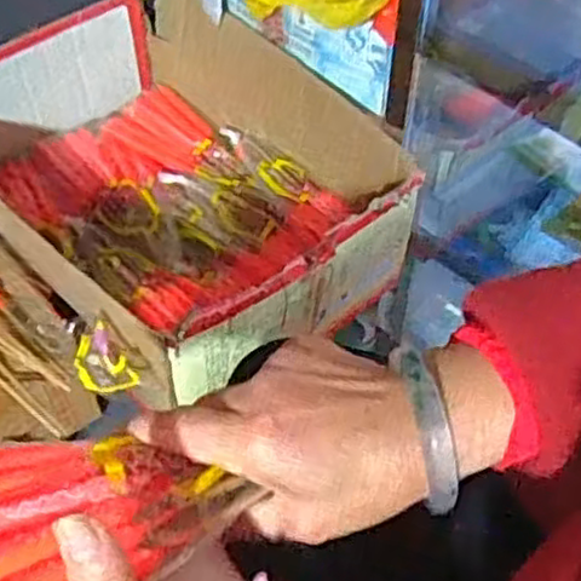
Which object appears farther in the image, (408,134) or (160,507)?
(408,134)

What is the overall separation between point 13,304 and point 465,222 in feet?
1.593

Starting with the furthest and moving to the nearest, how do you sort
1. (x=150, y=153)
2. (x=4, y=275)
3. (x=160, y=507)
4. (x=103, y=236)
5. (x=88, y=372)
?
(x=150, y=153) > (x=103, y=236) > (x=4, y=275) > (x=88, y=372) > (x=160, y=507)

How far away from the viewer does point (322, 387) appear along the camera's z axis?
0.351 meters

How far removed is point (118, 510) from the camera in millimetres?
332

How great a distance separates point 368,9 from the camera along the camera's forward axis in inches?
28.51

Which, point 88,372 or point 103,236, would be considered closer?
point 88,372

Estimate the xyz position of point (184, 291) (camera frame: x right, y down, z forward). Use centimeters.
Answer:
(-9.9, 0.0, 79.3)

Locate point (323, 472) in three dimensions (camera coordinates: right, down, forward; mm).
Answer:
(13, 71, 336)

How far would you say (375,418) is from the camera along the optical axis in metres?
0.345

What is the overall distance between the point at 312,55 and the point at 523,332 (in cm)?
53.7

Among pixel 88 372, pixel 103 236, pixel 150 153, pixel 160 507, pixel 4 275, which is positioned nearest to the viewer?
pixel 160 507

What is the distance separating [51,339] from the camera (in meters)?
0.680

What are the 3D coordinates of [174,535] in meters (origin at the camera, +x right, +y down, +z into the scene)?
(-0.045, 0.095, 0.333)

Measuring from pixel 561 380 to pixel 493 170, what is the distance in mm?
591

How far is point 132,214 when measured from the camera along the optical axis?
0.861 metres

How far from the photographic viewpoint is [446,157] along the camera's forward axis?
30.12 inches

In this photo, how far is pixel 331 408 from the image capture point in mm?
344

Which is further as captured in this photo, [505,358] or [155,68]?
[155,68]

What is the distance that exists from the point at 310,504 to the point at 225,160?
61.8 cm

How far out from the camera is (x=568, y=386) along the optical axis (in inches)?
13.49

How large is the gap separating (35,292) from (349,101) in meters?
0.346

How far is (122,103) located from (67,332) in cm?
38.3
